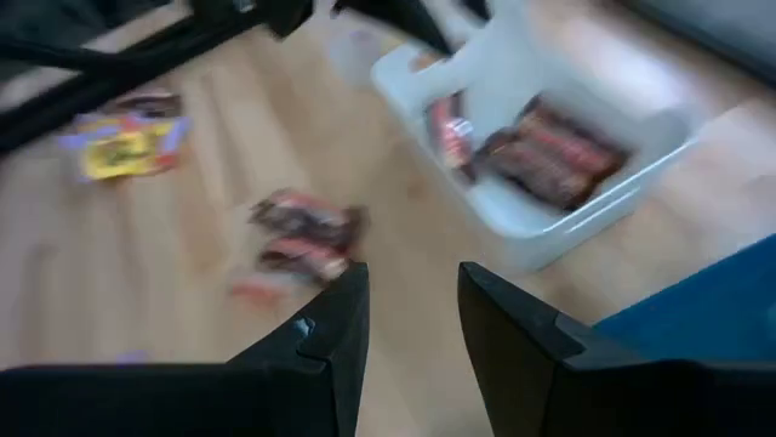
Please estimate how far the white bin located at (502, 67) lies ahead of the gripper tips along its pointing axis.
298 millimetres

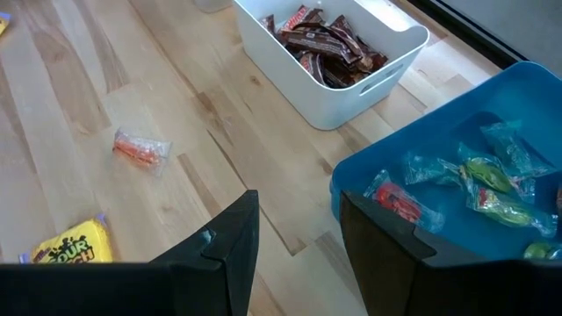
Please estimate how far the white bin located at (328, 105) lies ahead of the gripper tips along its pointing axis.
178 millimetres

